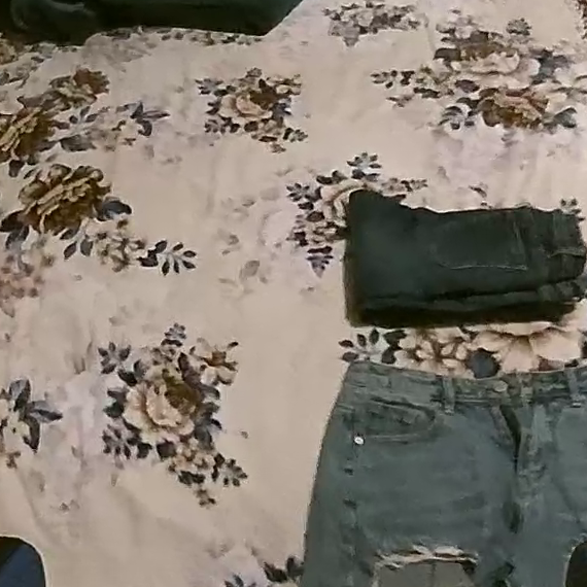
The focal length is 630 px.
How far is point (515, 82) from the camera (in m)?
1.003
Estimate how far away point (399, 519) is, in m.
0.646
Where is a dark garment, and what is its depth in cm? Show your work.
Position in the image: (416, 268)
Edge pixels: (345, 255), (578, 279)
Size in the image = sqrt((578 - 345)^2 + (279 - 255)^2) = 234 px
Real size: about 29.8 cm
Depth = focal length * real size / size in the image = 630 * 29.8 / 234 = 80.2 cm
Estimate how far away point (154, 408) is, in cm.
73.4
